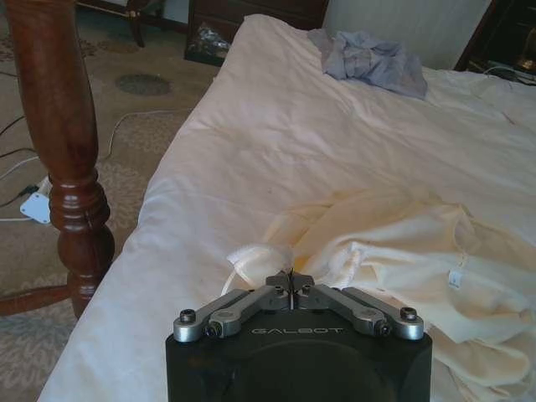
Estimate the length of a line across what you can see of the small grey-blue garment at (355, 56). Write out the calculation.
True size ≈ 43.6 cm
Endpoints: (317, 47), (421, 72)
Apparent size = √((421 - 317)² + (72 - 47)²) = 107 px
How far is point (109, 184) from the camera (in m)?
1.377
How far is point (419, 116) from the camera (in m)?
0.974
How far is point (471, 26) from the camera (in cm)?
324.1
